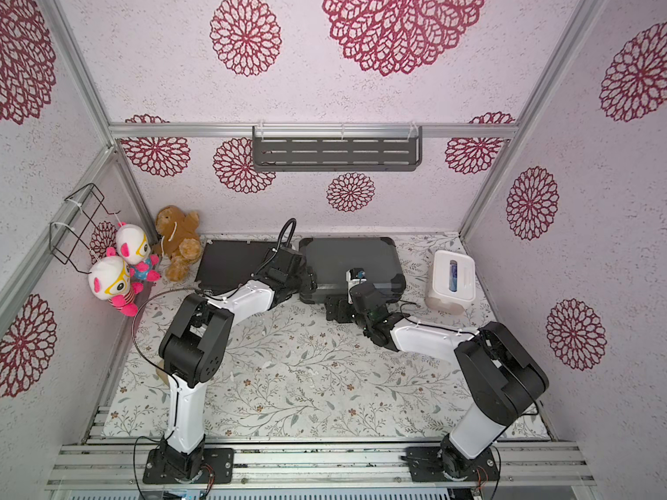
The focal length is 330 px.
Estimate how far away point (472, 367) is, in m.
0.487
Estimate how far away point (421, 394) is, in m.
0.865
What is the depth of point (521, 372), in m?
0.491
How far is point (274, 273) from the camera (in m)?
0.795
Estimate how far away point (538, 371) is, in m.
0.487
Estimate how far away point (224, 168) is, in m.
1.069
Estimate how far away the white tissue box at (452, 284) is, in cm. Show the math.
Real span ≈ 20.6 cm
Opposite edges: (447, 314), (458, 253)
Apparent span = √((458 − 447)² + (314 − 253)²) = 62 px
Distance from the camera = focal length × real span ÷ apparent span = 330 × 20.6 ÷ 62 = 109.6 cm
